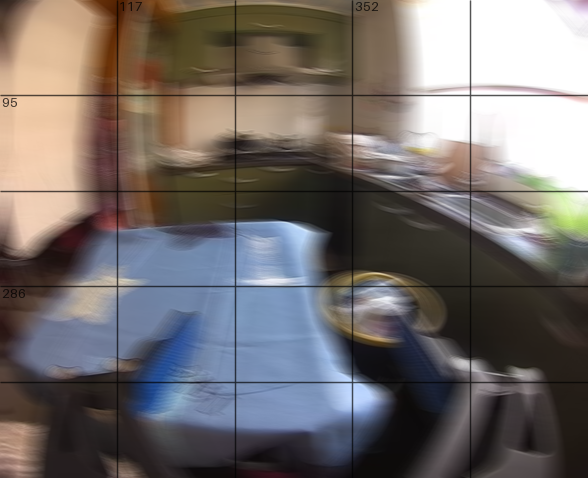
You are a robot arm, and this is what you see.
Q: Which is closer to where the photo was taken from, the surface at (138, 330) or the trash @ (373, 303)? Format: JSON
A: {"result": "surface at (138, 330)"}
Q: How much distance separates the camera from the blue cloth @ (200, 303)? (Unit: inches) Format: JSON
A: {"result_in": 14.8}
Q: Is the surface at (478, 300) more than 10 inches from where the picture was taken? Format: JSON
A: {"result": true}
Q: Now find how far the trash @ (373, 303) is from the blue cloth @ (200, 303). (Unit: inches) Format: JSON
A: {"result_in": 12.7}
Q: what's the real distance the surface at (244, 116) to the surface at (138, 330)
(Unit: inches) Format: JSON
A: {"result_in": 89.9}
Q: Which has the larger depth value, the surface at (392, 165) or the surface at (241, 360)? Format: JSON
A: {"result": "surface at (392, 165)"}
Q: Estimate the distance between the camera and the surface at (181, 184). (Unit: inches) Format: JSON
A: {"result_in": 70.3}
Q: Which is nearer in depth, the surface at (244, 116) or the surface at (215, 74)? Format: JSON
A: {"result": "surface at (215, 74)"}
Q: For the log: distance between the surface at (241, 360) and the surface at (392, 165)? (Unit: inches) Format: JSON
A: {"result_in": 51.0}
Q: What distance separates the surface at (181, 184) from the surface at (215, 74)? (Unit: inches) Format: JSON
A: {"result_in": 38.4}
